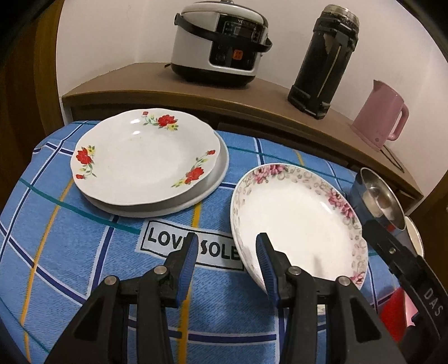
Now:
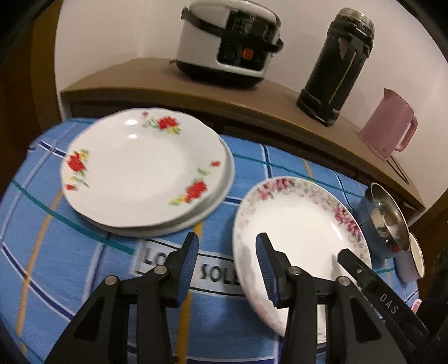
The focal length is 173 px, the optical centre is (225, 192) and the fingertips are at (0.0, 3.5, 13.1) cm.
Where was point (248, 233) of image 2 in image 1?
[243, 212]
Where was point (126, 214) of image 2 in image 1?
[132, 197]
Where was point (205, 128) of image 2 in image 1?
[201, 124]
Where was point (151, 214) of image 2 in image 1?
[155, 195]
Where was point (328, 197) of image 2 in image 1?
[321, 183]
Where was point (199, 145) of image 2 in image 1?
[196, 138]
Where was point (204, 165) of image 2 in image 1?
[201, 154]
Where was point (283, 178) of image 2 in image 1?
[276, 164]
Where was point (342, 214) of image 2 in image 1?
[336, 198]
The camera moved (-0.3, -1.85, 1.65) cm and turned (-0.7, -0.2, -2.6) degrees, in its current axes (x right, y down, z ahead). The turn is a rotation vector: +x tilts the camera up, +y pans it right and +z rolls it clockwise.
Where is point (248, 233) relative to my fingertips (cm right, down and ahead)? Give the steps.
In image 1: (243, 212)
Lens distortion: too large to triangulate
Estimated depth ≈ 14.7 cm
Right of the camera = (x - centre x) * depth / focal length = (248 - 225) * 14.7 / 173 = 2.0 cm
Down from the camera = (y - centre y) * depth / focal length = (233 - 192) * 14.7 / 173 = 3.5 cm
Offset = (right, down, depth) - fingertips = (2.0, 3.5, 14.7) - (0.0, 3.5, 13.1) = (2.0, 0.0, 1.6) cm
Between the fingers? no
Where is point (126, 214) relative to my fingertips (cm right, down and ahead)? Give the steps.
In image 1: (132, 197)
Lens distortion: too large to triangulate
Estimated depth ≈ 11.9 cm
Right of the camera ≈ -7.8 cm
Down from the camera ≈ 1.7 cm
Offset = (right, down, depth) - fingertips = (-7.8, 1.7, 11.9) - (0.0, 3.5, 13.1) = (-7.8, -1.8, -1.2) cm
Between the fingers? no
